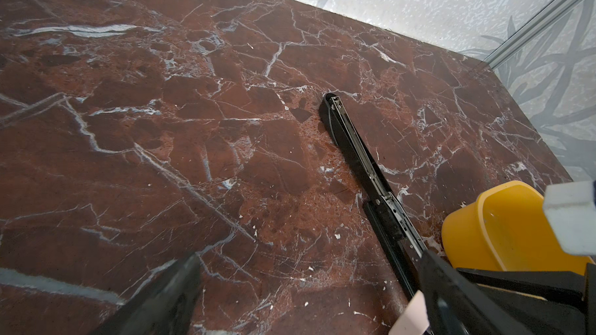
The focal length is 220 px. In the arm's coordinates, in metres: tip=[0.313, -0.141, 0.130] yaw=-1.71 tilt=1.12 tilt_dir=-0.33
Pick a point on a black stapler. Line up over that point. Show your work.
Black stapler: at (356, 149)
Going straight down, the gripper lands at: (254, 287)
Offset right in the picture ≈ 0.101 m
Offset up in the picture ≈ 0.132 m
Picture right, in the arm's axes = (cos(yaw), sin(yaw)) = (cos(-1.71), sin(-1.71)) = (-0.139, -0.990)
Picture up, in the arm's axes = (-sin(yaw), cos(yaw)) = (0.990, -0.139)
Move = offset right × picture right + offset up × picture up = 0.101 × (-0.139, -0.990) + 0.132 × (0.990, -0.139) = (0.117, -0.118) m
Target = tip + move = (0.313, -0.141) + (0.117, -0.118) = (0.430, -0.259) m
Length of the move = √(0.117² + (-0.118)²) = 0.166 m
Lined up before moving (within 0.02 m)? 0.166 ≥ 0.02, so no
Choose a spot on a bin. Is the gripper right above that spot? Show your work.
Bin: at (506, 231)
Going straight down, the gripper lands at: (254, 287)
Offset right in the picture ≈ 0.356 m
Offset up in the picture ≈ 0.066 m
Picture right, in the arm's axes = (cos(yaw), sin(yaw)) = (cos(-1.71), sin(-1.71)) = (-0.139, -0.990)
Picture up, in the arm's axes = (-sin(yaw), cos(yaw)) = (0.990, -0.139)
Move = offset right × picture right + offset up × picture up = 0.356 × (-0.139, -0.990) + 0.066 × (0.990, -0.139) = (0.016, -0.362) m
Target = tip + move = (0.313, -0.141) + (0.016, -0.362) = (0.329, -0.503) m
Length of the move = √(0.016² + (-0.362)²) = 0.362 m
Lined up (within 0.02 m)? 0.362 ≥ 0.02, so no
